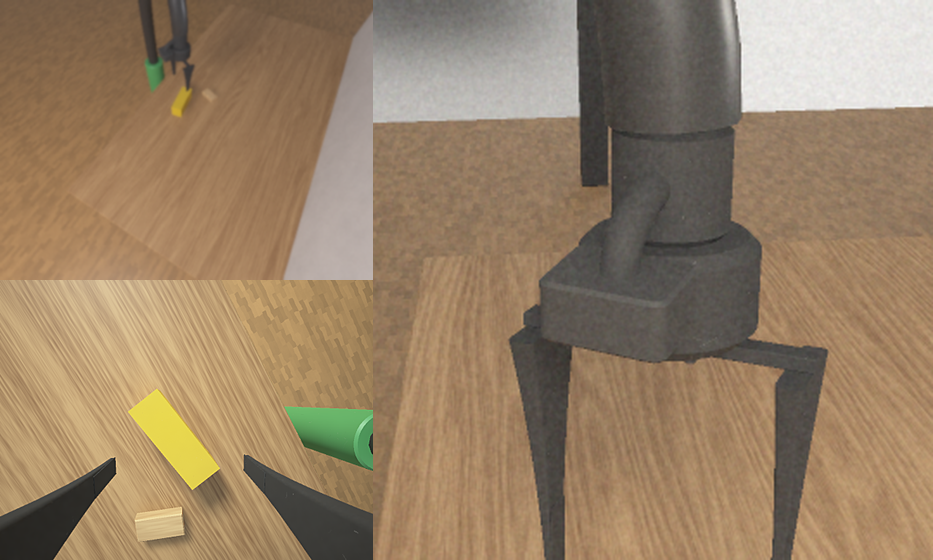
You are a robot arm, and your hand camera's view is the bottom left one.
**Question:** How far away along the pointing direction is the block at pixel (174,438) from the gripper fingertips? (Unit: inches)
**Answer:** 3.2 inches.

